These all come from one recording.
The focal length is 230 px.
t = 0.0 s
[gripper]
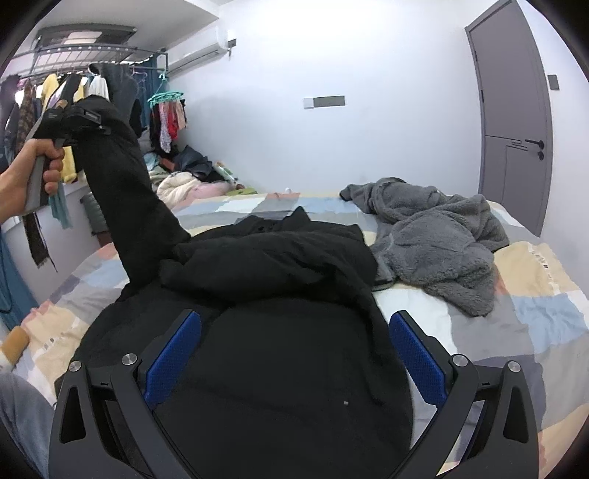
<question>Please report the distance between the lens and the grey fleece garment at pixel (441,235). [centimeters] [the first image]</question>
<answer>The z-distance from the camera to the grey fleece garment at pixel (441,235) is 37.9 centimetres.</answer>
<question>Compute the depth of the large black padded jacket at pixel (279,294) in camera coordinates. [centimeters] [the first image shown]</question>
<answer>The camera's distance to the large black padded jacket at pixel (279,294) comes out to 34.0 centimetres.</answer>
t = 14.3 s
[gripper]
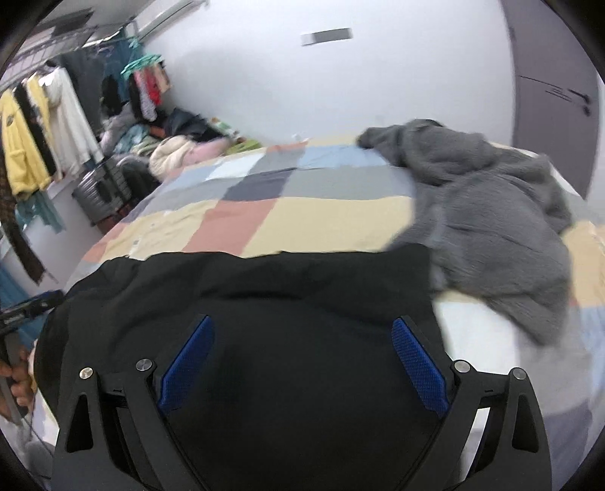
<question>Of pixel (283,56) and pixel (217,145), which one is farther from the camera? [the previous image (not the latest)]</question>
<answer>In terms of distance to the camera, between pixel (217,145) and pixel (283,56) the larger belongs to pixel (217,145).</answer>
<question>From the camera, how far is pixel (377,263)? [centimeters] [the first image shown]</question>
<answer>The z-distance from the camera to pixel (377,263) is 36.4 centimetres.</answer>
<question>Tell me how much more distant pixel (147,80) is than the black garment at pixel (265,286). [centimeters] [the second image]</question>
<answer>The range offset of pixel (147,80) beyond the black garment at pixel (265,286) is 83.1 centimetres.</answer>
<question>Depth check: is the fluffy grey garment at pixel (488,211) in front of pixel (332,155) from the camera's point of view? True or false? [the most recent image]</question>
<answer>true</answer>
